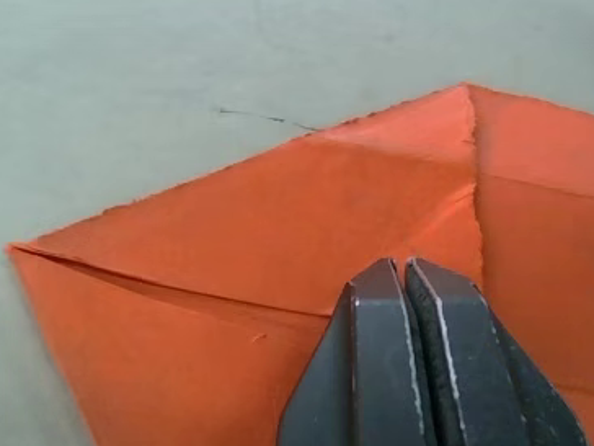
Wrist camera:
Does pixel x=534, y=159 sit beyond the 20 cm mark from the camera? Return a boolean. false
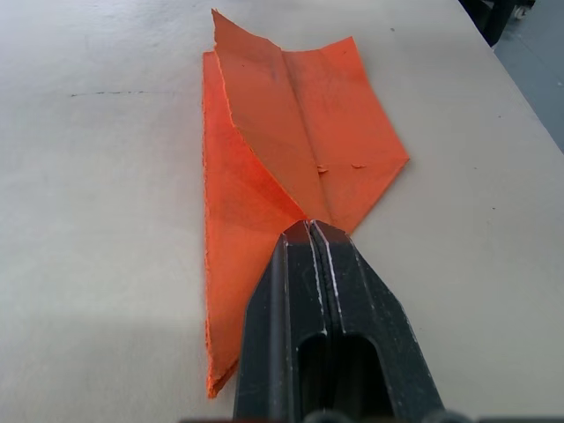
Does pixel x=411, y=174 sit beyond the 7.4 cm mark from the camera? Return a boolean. true
